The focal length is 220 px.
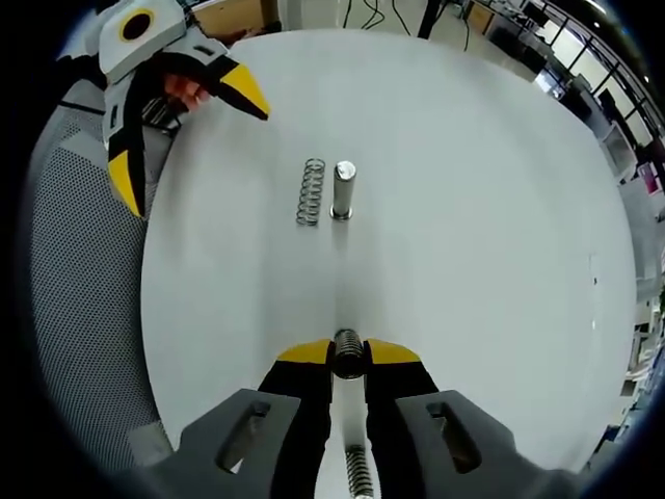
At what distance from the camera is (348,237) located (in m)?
0.16

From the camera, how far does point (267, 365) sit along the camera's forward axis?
5.20 inches

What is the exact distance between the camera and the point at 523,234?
16.6 centimetres

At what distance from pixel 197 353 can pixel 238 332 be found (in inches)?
1.77

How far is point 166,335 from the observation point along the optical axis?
13.1 cm

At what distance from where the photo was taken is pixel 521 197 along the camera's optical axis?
0.584 feet

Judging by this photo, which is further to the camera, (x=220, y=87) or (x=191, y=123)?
(x=191, y=123)

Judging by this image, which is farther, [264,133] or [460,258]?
[264,133]

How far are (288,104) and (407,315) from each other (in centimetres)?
22.8

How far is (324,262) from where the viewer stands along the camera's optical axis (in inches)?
6.01

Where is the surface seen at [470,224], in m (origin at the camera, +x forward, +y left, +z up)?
(0.165, -0.111, 0.019)

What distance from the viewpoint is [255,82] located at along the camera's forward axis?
112 mm

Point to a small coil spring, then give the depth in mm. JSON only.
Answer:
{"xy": [348, 355], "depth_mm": 100}

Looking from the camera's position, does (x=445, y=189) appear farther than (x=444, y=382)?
Yes

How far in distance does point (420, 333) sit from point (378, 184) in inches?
4.66

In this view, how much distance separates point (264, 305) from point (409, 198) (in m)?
0.14

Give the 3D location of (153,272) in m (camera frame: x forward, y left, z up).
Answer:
(0.144, 0.169, -0.024)

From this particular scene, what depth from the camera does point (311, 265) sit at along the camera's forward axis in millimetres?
152
